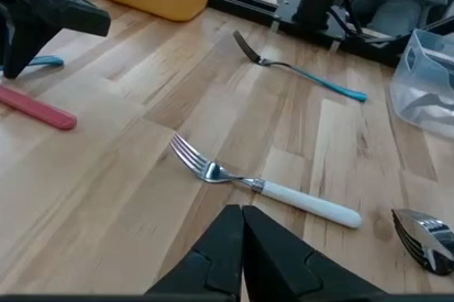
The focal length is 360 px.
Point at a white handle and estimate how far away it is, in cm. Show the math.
Location: (334, 212)
Edge pixels: (263, 187), (361, 222)
Size in pixels = √((361 - 263)² + (222 - 187)²) = 104 px
True size ≈ 8.4 cm
Distance = focal length × true size / size in pixels = 360 × 8.4 / 104 = 29.1 cm
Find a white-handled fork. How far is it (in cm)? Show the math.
Location: (210, 171)
Edge pixels: (173, 150), (354, 228)
Size in pixels = √((354 - 173)² + (228 - 150)²) = 197 px
True size ≈ 16.6 cm
Distance = focal length × true size / size in pixels = 360 × 16.6 / 197 = 30.3 cm
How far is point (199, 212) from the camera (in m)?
0.27
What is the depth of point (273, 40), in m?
0.58
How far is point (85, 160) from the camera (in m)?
0.29
